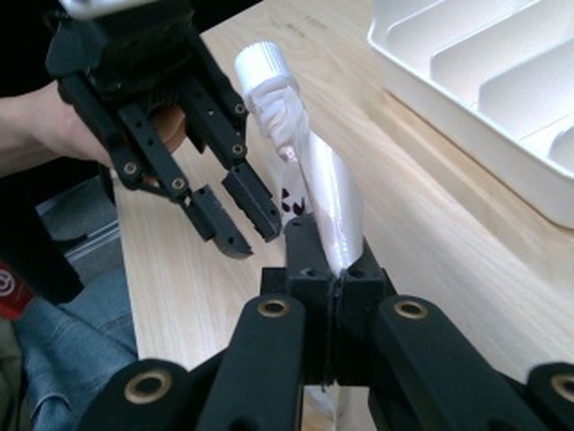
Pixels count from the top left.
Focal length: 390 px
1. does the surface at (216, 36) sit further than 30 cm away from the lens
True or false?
true
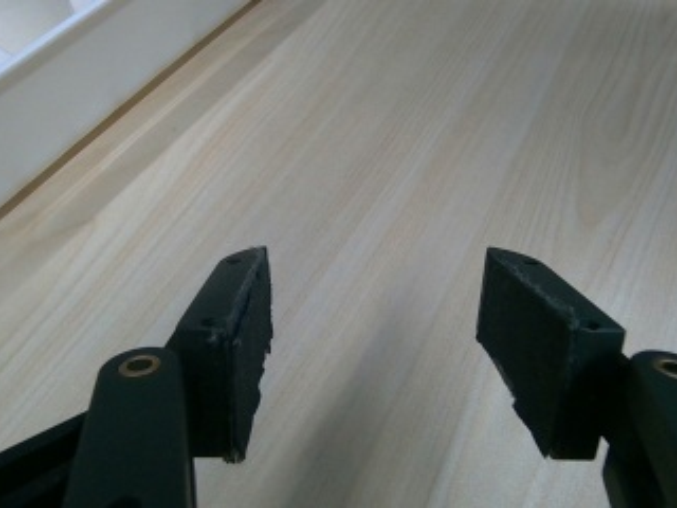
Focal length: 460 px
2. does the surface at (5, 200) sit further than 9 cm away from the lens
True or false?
true
